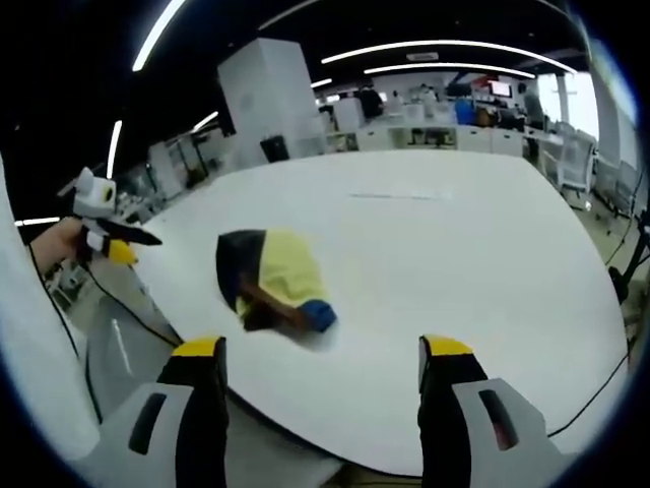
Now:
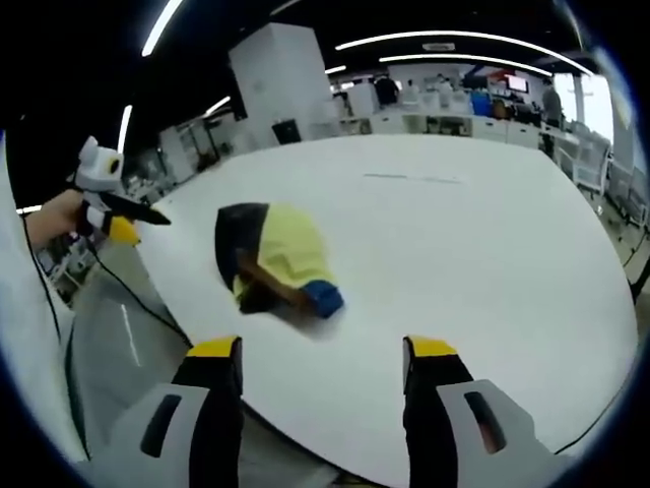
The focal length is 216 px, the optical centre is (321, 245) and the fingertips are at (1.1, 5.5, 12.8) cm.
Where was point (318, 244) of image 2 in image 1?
[312, 266]
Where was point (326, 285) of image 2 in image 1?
[321, 303]
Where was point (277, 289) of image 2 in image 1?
[277, 308]
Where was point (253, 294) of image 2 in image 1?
[255, 313]
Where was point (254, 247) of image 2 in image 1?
[255, 271]
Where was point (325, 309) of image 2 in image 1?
[321, 324]
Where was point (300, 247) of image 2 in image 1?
[296, 270]
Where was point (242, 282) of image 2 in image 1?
[244, 302]
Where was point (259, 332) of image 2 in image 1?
[263, 347]
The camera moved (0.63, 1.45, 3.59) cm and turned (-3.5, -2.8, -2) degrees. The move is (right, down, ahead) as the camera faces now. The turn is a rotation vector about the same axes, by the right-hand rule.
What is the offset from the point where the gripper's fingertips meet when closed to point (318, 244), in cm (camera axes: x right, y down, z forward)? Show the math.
In image 1: (312, 266)
Lens distortion: small
With the camera's turn undone = (312, 266) rotated by (3.5, 2.8, 2) degrees = (322, 253)
Disparity in y = 253 − 244 = 9 px, too small to triangulate
Depth ≈ 34.3 cm
Right of the camera = (x − centre x) × depth ÷ focal length = (318 − 321) × 34.3 ÷ 216 = -0.5 cm
Down from the camera = (y − centre y) × depth ÷ focal length = (244 − 245) × 34.3 ÷ 216 = -0.2 cm
From the fingertips = (right, down, depth) − fingertips = (-0.5, -0.2, 34.3) − (1.1, 5.5, 12.8) = (-1.6, -5.7, 21.5) cm
Between the fingers? no
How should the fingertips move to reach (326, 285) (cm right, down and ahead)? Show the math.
In image 1: (321, 303)
Lens distortion: small
With the camera's turn undone = (321, 303) rotated by (3.5, 2.8, 2) degrees = (330, 289)
Disparity in x = 330 − 326 = 4 px, too small to triangulate
Depth ≈ 25.0 cm
Right of the camera = (x − centre x) × depth ÷ focal length = (326 − 321) × 25.0 ÷ 216 = 0.6 cm
Down from the camera = (y − centre y) × depth ÷ focal length = (285 − 245) × 25.0 ÷ 216 = 4.6 cm
From the fingertips = (right, down, depth) − fingertips = (0.6, 4.6, 25.0) − (1.1, 5.5, 12.8) = (-0.5, -0.9, 12.2) cm
Between the fingers? no
